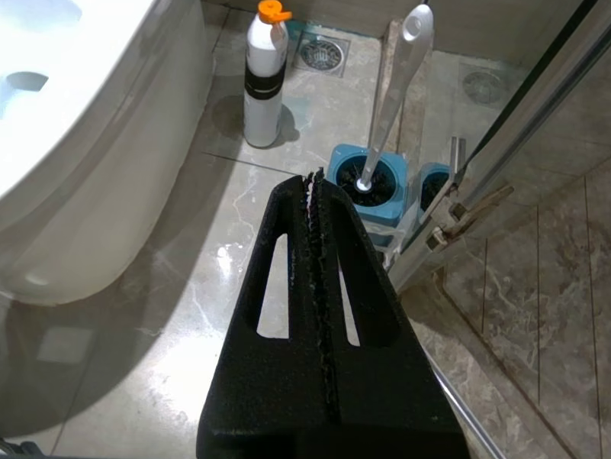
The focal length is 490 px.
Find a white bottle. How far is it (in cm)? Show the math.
Position in the image: (268, 28)
Opposite edges: (245, 71), (283, 75)
Span in the image = √((283 - 245)² + (75 - 71)²) = 38 px
True span ≈ 5.5 cm
Distance = focal length × true span / span in the image = 490 × 5.5 / 38 = 70.9 cm
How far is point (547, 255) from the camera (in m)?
0.745
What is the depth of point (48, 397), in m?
0.666
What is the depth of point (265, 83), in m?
0.707
